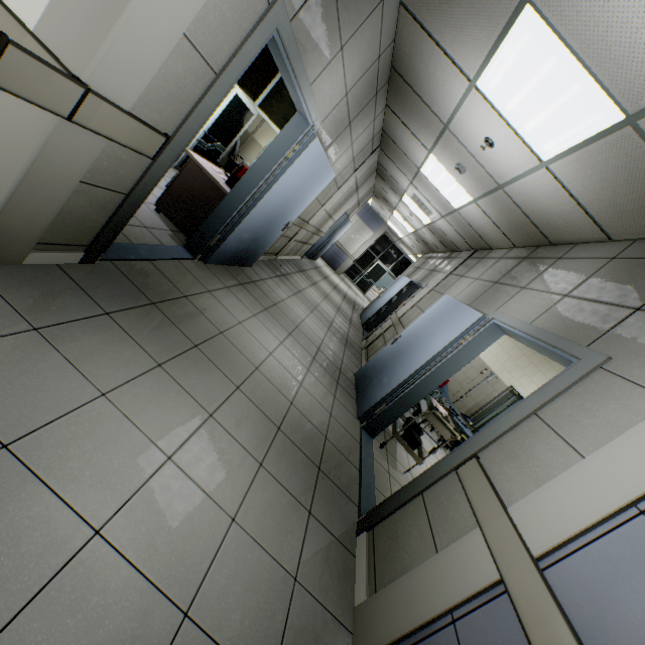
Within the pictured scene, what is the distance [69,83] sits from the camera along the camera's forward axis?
4.48ft

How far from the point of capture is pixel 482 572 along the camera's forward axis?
1.59 meters

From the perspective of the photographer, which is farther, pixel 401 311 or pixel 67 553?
pixel 401 311

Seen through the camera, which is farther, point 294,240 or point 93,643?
point 294,240

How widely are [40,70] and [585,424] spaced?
121 inches

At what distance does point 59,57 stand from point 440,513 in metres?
3.17

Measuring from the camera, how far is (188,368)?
2461 mm

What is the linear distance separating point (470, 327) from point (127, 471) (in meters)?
3.59

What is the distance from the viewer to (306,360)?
14.6ft

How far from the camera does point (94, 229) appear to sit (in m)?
2.25

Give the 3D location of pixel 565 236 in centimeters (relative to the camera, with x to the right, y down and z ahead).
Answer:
(276, -98, 365)

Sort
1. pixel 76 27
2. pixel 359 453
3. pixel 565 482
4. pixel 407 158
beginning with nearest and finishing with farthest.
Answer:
pixel 76 27, pixel 565 482, pixel 359 453, pixel 407 158

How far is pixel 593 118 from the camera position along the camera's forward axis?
7.38ft

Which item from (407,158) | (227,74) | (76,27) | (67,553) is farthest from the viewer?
(407,158)

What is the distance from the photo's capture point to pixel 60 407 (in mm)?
1549

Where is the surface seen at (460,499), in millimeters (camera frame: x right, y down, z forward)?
(890, 1144, 2086)

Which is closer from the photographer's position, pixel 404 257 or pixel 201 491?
pixel 201 491

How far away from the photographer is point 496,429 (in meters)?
2.29

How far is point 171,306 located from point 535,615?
9.90 feet

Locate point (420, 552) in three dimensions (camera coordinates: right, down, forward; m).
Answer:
(0.61, 1.42, 2.00)

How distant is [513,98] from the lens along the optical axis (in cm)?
270

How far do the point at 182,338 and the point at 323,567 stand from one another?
1949 mm

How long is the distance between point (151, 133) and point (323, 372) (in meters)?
3.41
